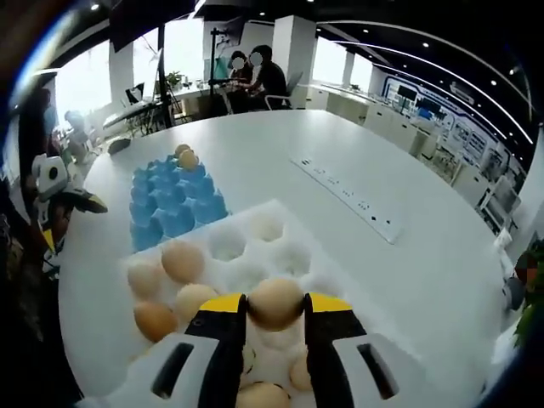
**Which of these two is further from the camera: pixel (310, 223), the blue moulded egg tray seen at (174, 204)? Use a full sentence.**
For pixel (310, 223) versus the blue moulded egg tray seen at (174, 204), the deeper object is pixel (310, 223).

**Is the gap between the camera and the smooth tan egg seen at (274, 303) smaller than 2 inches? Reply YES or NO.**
NO

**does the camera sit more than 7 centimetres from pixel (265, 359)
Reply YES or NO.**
YES

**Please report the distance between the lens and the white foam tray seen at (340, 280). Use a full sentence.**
The white foam tray seen at (340, 280) lies at roughly 17.1 centimetres from the camera.

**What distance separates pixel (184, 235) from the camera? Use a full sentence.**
The camera is separated from pixel (184, 235) by 19.0 centimetres.

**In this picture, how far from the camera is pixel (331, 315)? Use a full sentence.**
Pixel (331, 315) lies at roughly 7.5 centimetres from the camera.

